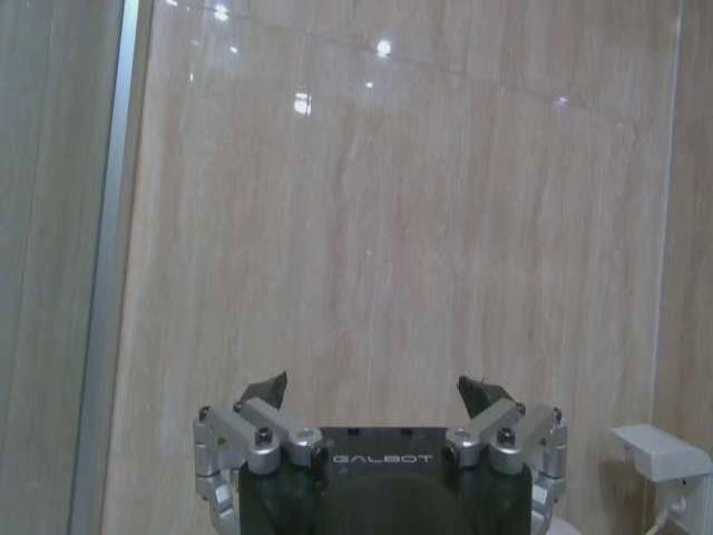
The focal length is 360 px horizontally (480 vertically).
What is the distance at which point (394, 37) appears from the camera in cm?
63.2

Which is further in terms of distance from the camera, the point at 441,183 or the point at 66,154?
the point at 441,183

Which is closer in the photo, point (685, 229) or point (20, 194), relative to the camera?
point (20, 194)

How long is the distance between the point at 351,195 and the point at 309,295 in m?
0.15

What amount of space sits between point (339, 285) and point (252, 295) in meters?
0.14

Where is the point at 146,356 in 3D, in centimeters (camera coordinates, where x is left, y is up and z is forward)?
(33.7, -9.7, 56.6)

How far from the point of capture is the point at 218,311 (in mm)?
585

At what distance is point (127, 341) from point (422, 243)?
496mm

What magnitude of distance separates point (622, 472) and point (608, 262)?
0.32 meters

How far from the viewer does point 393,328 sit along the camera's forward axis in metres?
0.64

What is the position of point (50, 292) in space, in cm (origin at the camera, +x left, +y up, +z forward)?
(43.3, -1.9, 50.1)

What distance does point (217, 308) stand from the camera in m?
0.58

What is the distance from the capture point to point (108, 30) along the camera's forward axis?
530 millimetres

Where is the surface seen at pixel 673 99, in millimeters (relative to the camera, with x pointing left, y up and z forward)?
(-683, 286, 778)

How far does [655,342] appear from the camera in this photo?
2.485 ft

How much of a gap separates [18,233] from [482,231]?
2.408ft

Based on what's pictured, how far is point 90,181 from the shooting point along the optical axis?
1.724 ft

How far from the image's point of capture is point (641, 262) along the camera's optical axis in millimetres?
757

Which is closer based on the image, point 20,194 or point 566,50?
point 20,194

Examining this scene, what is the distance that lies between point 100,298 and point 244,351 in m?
0.21

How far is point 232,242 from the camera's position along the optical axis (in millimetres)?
590
